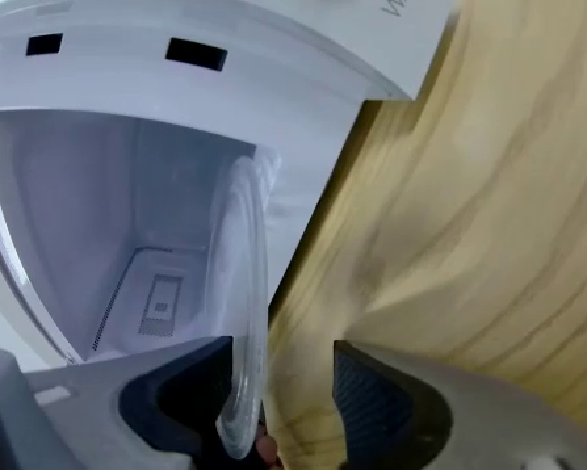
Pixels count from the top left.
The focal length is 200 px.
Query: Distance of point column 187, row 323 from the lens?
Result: Depth: 28.8 centimeters.
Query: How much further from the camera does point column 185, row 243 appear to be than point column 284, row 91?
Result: 32.5 centimeters.
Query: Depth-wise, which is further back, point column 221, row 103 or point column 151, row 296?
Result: My answer is point column 151, row 296.
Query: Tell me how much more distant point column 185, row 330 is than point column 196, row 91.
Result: About 20.8 centimeters.
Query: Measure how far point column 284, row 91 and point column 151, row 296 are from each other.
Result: Best guess: 38.1 centimeters.
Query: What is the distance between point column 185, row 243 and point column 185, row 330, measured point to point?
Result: roughly 19.4 centimeters
